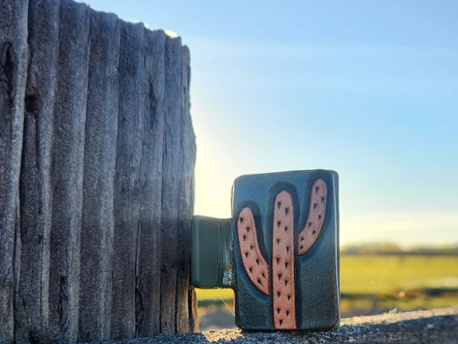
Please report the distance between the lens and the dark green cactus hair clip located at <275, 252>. approximately 27.1 cm
